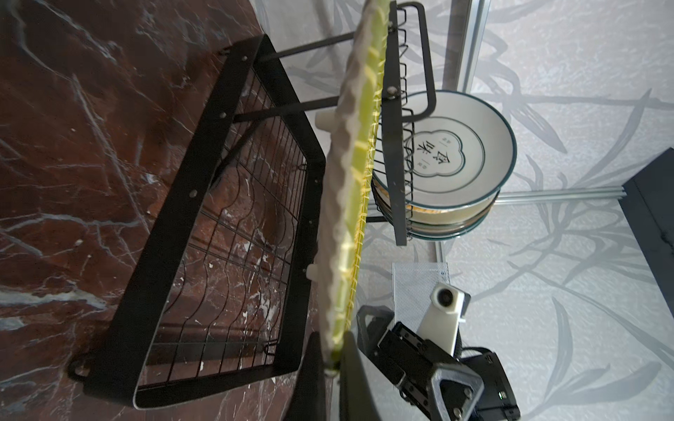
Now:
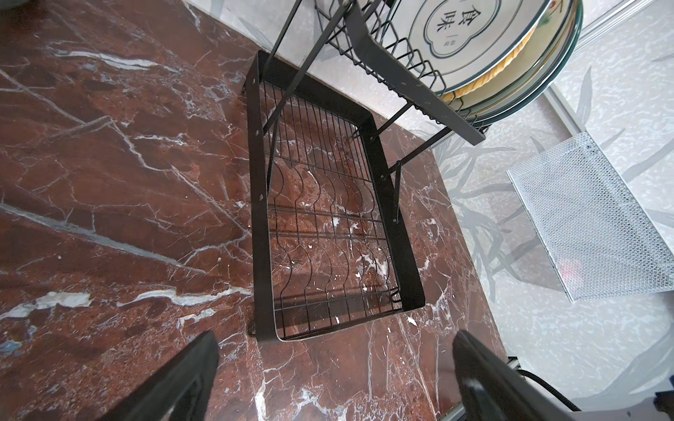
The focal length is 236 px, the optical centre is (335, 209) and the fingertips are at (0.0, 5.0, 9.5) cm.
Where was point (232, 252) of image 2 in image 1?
[106, 239]
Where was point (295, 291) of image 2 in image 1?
[171, 318]
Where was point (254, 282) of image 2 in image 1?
[124, 295]
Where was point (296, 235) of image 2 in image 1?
[204, 248]
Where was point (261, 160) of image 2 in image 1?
[216, 151]
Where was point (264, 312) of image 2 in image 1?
[123, 346]
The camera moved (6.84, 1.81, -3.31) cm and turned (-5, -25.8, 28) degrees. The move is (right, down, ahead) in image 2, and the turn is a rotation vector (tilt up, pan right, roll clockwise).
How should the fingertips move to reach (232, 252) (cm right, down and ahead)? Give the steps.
Same point in image 1: (106, 239)
Lens distortion: small
Corrected for the turn = (106, 239) rotated by (5, 25.8, -28) degrees = (280, 271)
Shift in x = 280 - 232 = 48 px
Pixels from centre = 280 - 335 = -55 px
Depth = (focal length * move right - pixels from centre * move ahead) / shift = (236 * 6.84 - (-55) * (-3.31)) / 48 = (1614.24 - 182.05) / 48 = 1432.19 / 48 = 29.8 cm
Right of the camera ~ -12.9 cm
Down from the camera ~ 5.1 cm
From the fingertips = (right, down, depth) - fingertips = (-12.9, 5.1, 29.8) - (0.0, 5.0, 9.5) = (-12.9, 0.1, 20.3) cm
Between the fingers? no
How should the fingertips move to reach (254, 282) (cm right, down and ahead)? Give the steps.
Same point in image 1: (124, 295)
Lens distortion: small
Corrected for the turn = (124, 295) rotated by (5, 25.8, -28) degrees = (310, 305)
Shift in x = 310 - 254 = 56 px
Pixels from centre = 310 - 335 = -25 px
Depth = (focal length * move right - pixels from centre * move ahead) / shift = (236 * 6.84 - (-25) * (-3.31)) / 56 = (1614.24 - 82.75) / 56 = 1531.49 / 56 = 27.3 cm
Right of the camera ~ -9.4 cm
Down from the camera ~ 7.9 cm
From the fingertips = (right, down, depth) - fingertips = (-9.4, 7.9, 27.3) - (0.0, 5.0, 9.5) = (-9.4, 2.9, 17.8) cm
Between the fingers? no
